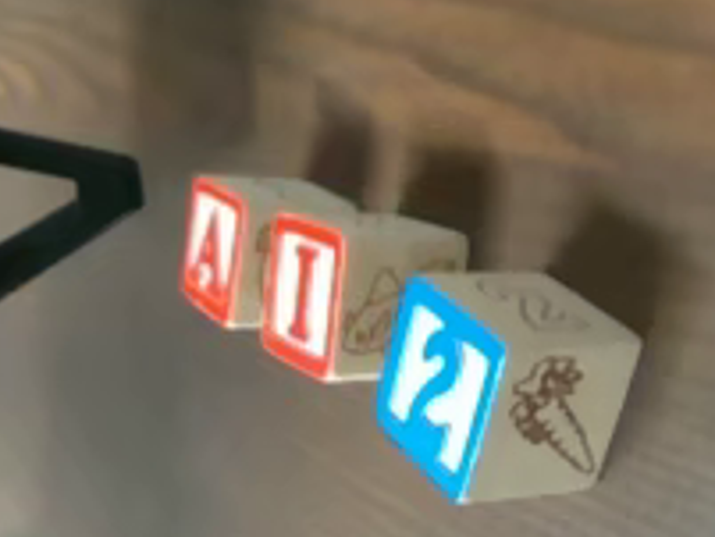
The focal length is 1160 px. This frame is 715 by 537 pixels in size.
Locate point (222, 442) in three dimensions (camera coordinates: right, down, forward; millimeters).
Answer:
(-39, 50, 335)

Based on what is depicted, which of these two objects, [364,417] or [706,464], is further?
[364,417]

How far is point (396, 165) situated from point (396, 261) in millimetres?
37

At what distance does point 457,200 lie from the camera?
0.781 ft

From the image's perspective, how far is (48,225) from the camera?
1.016ft

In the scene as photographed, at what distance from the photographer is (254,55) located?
319 millimetres

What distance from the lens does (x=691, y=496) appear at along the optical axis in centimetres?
18.4

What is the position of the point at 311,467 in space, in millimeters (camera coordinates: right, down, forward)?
(-11, 49, 289)

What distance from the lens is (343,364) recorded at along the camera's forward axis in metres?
0.224

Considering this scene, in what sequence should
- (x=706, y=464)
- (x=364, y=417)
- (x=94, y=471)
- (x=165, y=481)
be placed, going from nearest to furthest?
1. (x=706, y=464)
2. (x=364, y=417)
3. (x=165, y=481)
4. (x=94, y=471)

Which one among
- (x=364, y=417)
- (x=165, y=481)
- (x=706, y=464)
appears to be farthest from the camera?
(x=165, y=481)

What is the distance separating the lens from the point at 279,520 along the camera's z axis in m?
0.304

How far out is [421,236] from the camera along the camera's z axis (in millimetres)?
231

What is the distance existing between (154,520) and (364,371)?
0.177 metres

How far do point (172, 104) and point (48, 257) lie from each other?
81 mm

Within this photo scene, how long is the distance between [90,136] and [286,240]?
218mm

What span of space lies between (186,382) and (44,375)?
0.151 meters

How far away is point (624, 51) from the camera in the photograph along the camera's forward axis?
19.6 cm

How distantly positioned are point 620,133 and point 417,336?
49mm

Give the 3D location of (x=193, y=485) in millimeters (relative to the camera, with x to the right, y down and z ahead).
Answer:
(-49, 65, 350)

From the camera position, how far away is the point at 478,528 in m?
0.232

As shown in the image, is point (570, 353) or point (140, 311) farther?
point (140, 311)

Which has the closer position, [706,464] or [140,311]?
[706,464]
